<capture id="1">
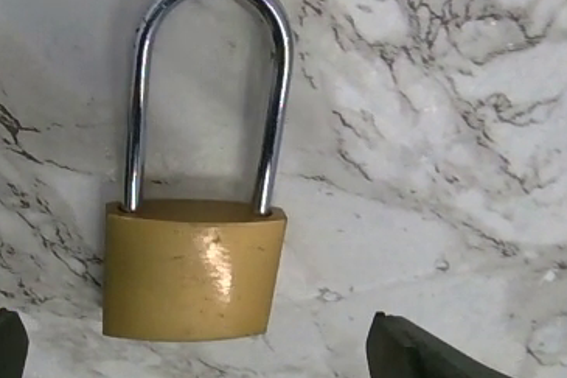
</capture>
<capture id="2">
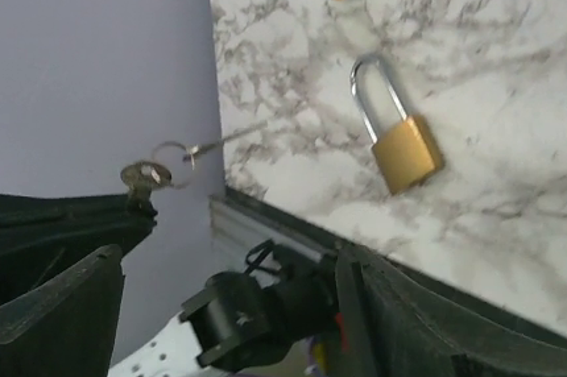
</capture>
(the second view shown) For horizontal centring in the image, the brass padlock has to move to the left.
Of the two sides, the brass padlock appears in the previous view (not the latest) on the left.
